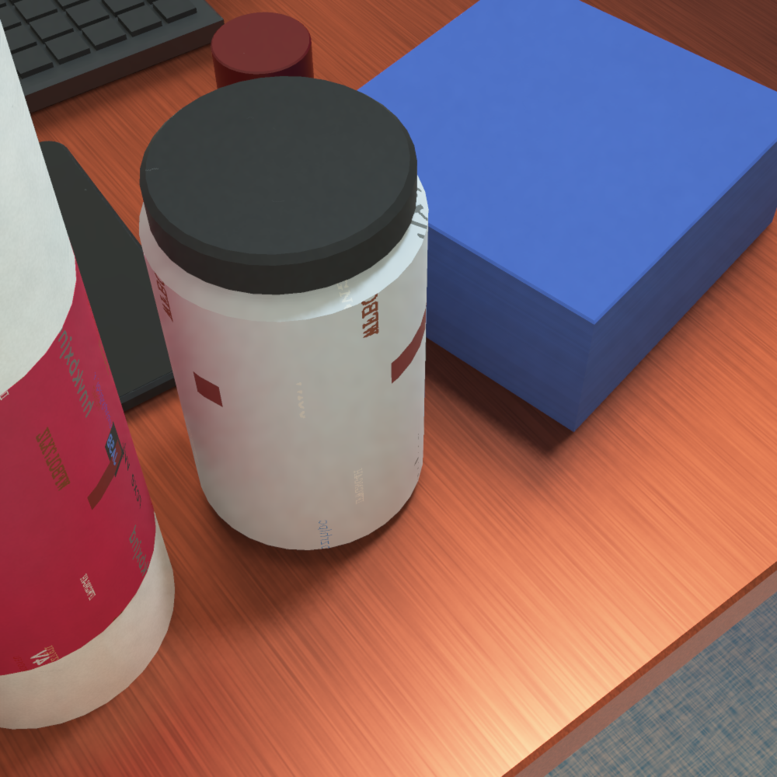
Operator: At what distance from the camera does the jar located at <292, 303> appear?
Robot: approx. 32 cm
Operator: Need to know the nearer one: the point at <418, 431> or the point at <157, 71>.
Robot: the point at <418, 431>
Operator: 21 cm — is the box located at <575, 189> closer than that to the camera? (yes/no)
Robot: no
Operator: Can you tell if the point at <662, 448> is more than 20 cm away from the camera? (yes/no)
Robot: yes
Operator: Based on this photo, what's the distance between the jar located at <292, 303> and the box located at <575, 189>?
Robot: approx. 16 cm
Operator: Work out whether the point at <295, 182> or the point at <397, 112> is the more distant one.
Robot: the point at <397, 112>
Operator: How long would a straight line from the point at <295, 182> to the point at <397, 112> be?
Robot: approx. 16 cm
